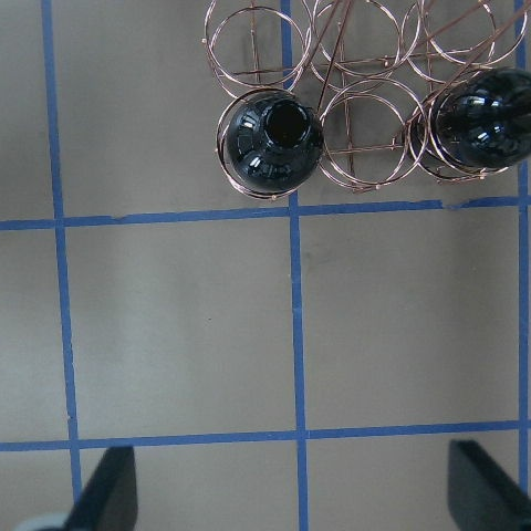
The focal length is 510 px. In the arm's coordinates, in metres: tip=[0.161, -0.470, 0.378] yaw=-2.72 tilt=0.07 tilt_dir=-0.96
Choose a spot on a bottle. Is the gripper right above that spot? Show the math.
Bottle: pixel (273, 135)
Spot straight below the gripper: (268, 313)
Error right in the picture ≈ 0.001 m
Error up in the picture ≈ 0.127 m
Picture right, in the arm's axes = (cos(yaw), sin(yaw)) = (cos(-2.72), sin(-2.72)) = (-0.912, -0.409)
Picture up, in the arm's axes = (-sin(yaw), cos(yaw)) = (0.409, -0.912)
Move = error right * picture right + error up * picture up = 0.001 * (-0.912, -0.409) + 0.127 * (0.409, -0.912) = (0.051, -0.116) m
Goal = tip + move = (0.161, -0.470) + (0.051, -0.116) = (0.212, -0.586) m
Distance to move = sqrt(0.051^2 + (-0.116)^2) = 0.127 m
Lined up (within 0.02 m)? 0.127 >= 0.02, so no
